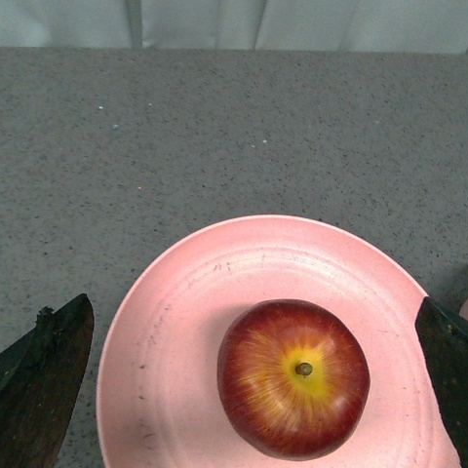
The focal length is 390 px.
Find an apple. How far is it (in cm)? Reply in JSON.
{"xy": [292, 375], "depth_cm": 18.4}
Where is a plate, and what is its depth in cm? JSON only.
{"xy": [161, 416], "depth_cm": 23.3}
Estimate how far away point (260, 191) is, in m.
0.339
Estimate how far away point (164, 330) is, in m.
0.257
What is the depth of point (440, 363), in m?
0.090
